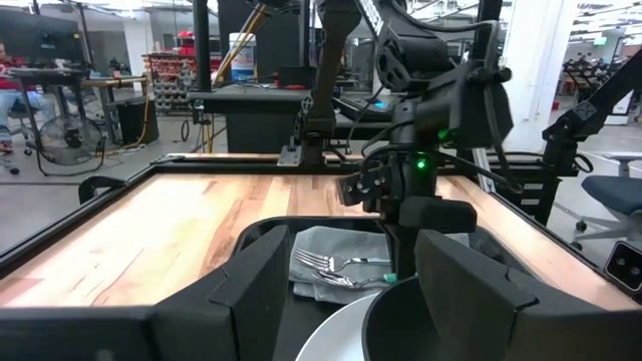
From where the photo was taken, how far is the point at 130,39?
4.860m

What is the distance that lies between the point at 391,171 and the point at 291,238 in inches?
8.58

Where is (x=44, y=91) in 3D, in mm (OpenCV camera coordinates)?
(-3045, -1005, 3502)

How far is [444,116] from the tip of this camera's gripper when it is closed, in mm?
222

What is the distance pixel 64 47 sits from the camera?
3535mm

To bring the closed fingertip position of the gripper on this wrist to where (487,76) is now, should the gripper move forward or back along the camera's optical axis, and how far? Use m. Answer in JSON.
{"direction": "forward", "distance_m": 0.158}

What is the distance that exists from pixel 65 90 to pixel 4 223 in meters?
1.916

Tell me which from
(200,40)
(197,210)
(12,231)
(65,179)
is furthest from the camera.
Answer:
(65,179)

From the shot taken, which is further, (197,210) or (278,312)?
(197,210)

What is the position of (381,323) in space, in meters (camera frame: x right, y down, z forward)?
(0.043, 0.105, 0.242)

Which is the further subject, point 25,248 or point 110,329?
point 25,248

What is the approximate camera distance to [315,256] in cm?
41.3

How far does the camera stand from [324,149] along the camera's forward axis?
2.775ft

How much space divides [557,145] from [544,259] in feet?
1.623

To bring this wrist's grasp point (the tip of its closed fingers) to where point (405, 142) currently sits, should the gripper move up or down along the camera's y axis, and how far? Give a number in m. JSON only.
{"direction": "up", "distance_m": 0.061}

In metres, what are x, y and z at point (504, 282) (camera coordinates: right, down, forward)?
(0.038, 0.021, 0.067)

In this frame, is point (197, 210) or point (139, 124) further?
point (139, 124)

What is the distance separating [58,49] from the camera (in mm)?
3511

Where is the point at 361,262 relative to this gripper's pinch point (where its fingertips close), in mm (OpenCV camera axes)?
(37, 79, 295)

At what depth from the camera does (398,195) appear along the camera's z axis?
1.078 feet

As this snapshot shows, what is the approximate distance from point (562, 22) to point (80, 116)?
202.76 inches

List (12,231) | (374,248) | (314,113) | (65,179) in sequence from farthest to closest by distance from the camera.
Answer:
(65,179) → (12,231) → (314,113) → (374,248)

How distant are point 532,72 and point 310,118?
3756 millimetres

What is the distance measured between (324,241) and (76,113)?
422.2 cm

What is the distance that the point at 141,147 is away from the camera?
4.076 meters

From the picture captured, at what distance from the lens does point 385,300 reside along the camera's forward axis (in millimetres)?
251

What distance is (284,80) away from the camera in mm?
1425
